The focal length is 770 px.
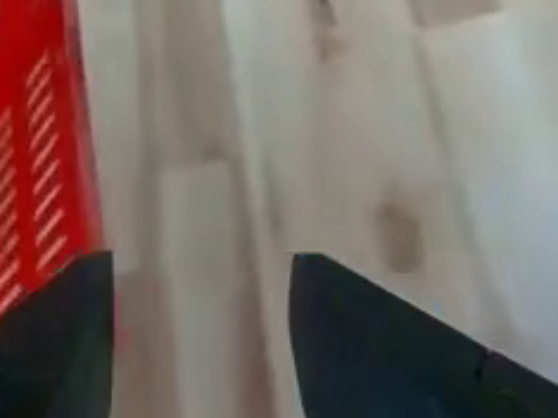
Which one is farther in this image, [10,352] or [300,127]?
[300,127]

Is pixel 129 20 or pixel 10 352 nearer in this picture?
pixel 10 352

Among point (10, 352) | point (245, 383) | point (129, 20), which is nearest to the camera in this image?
point (10, 352)

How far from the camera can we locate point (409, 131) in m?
0.378

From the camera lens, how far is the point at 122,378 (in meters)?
0.370

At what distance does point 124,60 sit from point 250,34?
74mm

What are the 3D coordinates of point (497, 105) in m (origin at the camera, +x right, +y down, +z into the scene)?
(0.098, -0.048, 0.373)

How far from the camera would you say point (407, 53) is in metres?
0.392

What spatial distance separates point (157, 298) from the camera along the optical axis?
0.379 meters

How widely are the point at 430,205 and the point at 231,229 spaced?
9.4 centimetres

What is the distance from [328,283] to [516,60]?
0.310 meters

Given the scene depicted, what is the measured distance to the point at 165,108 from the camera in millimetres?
414

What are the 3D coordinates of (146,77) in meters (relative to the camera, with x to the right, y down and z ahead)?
(-0.075, -0.074, 0.423)

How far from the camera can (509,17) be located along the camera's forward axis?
1.263 feet

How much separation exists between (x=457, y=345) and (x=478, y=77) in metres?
0.316

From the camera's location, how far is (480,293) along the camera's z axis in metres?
0.348

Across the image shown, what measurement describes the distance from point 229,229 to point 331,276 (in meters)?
0.285

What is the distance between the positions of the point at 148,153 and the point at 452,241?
0.159 meters

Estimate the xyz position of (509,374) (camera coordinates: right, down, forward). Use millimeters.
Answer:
(20, 15, 76)

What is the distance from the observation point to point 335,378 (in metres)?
0.091

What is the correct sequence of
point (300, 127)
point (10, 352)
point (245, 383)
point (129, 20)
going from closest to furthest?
point (10, 352) → point (245, 383) → point (300, 127) → point (129, 20)

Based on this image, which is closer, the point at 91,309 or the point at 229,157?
the point at 91,309

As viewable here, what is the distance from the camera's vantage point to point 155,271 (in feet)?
1.261
